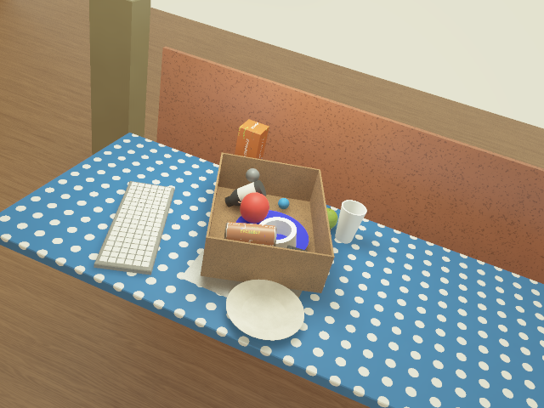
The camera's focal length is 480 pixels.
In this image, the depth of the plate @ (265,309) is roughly 109.3 centimetres.
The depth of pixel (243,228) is 112.5 centimetres.
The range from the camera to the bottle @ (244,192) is 135.1 centimetres.
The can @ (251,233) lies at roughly 111.9 centimetres from the camera.
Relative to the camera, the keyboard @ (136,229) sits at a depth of 121.6 centimetres.
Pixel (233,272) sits 114.0 centimetres from the camera.
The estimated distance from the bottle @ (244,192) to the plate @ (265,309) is 38.2 centimetres.
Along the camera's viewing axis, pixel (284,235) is 132.7 centimetres out.
